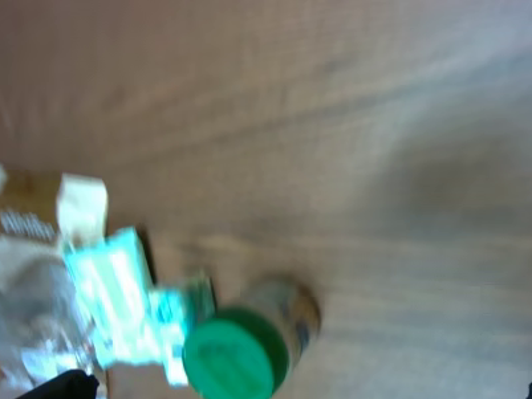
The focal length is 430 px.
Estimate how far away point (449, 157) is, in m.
0.272
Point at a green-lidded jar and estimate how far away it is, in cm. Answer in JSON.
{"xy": [247, 345], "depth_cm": 26.0}
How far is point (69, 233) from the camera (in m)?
0.379
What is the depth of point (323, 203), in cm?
30.8
